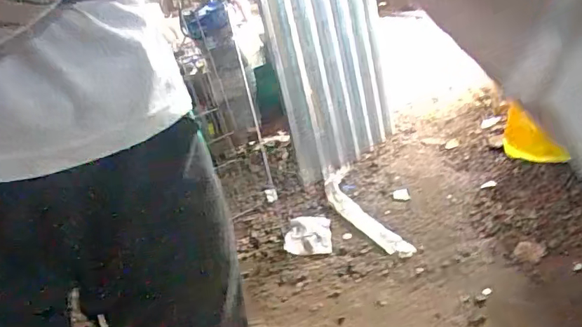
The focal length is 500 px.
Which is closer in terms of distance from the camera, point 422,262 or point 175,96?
point 175,96

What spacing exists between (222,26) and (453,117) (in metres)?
1.19

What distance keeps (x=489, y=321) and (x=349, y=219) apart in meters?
0.59

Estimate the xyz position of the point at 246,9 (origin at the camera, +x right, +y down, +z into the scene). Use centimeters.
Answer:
(-18.8, -65.1, 209.4)

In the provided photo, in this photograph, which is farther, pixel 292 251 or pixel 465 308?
pixel 292 251

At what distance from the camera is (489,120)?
2.24 meters

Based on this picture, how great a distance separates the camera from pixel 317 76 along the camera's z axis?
1954 millimetres

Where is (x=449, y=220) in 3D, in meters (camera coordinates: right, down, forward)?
(0.544, 0.196, 1.697)

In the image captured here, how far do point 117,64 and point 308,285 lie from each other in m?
1.17

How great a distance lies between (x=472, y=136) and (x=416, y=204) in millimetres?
518

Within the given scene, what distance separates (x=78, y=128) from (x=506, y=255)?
140.0 centimetres

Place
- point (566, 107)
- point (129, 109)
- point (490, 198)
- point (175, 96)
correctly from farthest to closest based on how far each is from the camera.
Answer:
point (490, 198)
point (175, 96)
point (129, 109)
point (566, 107)

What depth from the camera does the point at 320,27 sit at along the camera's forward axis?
6.384 feet

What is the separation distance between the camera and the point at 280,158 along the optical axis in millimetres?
2117

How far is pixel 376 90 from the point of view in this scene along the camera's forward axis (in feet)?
7.18

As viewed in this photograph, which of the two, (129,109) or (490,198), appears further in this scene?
(490,198)

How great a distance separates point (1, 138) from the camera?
40.4 centimetres

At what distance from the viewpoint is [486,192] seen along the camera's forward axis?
1.77 meters

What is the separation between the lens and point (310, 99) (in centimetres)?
190.9

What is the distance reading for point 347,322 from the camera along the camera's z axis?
1.36m

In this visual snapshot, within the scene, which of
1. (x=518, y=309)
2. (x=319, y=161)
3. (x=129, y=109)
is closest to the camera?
(x=129, y=109)

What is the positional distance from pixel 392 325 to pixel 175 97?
1.03 m

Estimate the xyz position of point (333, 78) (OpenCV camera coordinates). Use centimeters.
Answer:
(17.2, -34.6, 201.0)
